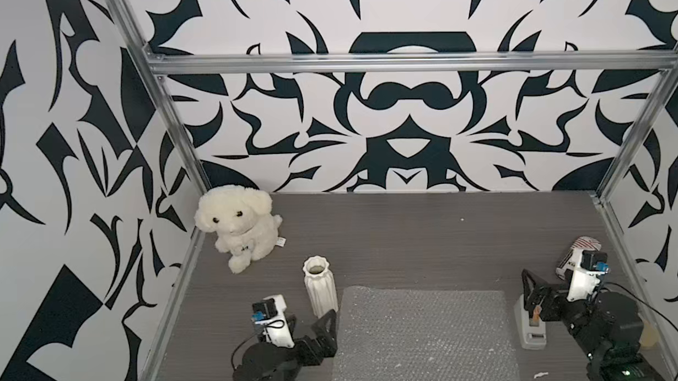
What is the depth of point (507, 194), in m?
1.267
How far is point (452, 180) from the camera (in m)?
1.244
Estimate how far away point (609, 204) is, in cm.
127.6
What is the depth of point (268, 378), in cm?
60.6
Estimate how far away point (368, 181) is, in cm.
125.1
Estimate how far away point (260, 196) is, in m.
0.969
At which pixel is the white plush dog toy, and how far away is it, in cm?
(242, 221), 94.9 cm
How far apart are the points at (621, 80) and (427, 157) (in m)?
0.507
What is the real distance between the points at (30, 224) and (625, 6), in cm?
117.2
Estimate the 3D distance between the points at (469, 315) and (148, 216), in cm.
79.1
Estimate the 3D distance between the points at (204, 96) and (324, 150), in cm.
32.0
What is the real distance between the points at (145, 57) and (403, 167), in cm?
67.3
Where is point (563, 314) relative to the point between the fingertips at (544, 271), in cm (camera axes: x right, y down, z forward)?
-0.3, 6.5, -9.5
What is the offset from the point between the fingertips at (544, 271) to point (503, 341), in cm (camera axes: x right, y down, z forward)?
-4.4, 16.8, 12.7
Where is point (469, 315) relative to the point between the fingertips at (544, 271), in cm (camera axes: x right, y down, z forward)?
-11.1, 11.8, 17.3
